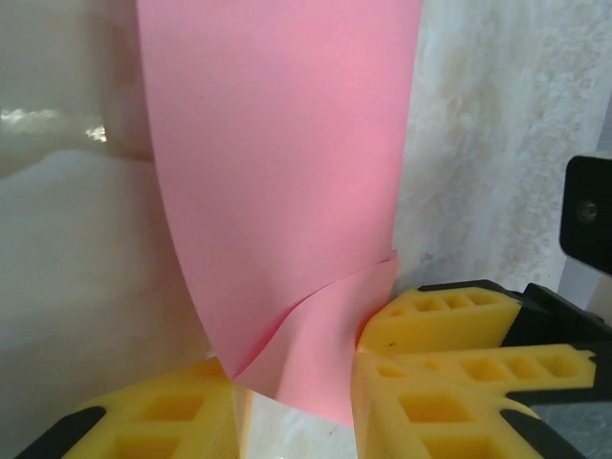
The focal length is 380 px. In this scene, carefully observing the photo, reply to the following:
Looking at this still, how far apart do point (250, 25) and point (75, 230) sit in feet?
0.173

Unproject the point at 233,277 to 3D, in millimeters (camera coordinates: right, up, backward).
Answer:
(-15, -10, -88)

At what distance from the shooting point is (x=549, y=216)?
360 mm

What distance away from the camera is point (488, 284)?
151mm

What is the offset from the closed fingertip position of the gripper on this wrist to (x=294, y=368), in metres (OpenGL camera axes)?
(-0.002, -0.003, -0.009)

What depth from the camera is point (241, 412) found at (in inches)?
3.16

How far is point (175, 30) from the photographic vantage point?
0.068m

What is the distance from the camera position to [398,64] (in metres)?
0.117

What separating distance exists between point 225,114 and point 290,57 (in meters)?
0.022

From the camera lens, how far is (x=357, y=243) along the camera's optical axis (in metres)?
0.119

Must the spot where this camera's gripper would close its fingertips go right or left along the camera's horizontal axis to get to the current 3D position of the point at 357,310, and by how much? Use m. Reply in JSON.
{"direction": "right", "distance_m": 0.018}

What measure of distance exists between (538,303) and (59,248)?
15.5cm

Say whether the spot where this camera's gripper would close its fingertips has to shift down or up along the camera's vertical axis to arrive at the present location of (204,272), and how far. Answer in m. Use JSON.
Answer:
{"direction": "up", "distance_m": 0.026}

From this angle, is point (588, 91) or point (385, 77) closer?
point (385, 77)

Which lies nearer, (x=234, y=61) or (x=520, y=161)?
(x=234, y=61)

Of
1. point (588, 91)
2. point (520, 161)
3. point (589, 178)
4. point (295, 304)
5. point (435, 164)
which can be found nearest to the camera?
point (295, 304)

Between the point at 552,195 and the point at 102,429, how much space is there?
39.9 centimetres

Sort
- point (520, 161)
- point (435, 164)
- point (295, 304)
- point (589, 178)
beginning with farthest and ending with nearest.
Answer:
point (520, 161)
point (435, 164)
point (589, 178)
point (295, 304)

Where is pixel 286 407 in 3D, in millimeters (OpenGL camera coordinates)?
(-5, -59, -127)

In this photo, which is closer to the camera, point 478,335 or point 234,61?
point 234,61

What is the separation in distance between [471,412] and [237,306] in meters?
0.053

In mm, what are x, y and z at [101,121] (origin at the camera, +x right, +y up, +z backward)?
(-35, 19, -66)

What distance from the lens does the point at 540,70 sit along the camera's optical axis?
9.26 inches

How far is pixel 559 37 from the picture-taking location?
9.73 inches

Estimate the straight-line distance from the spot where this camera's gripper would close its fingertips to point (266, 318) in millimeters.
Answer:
16

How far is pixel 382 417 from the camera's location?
0.063 meters
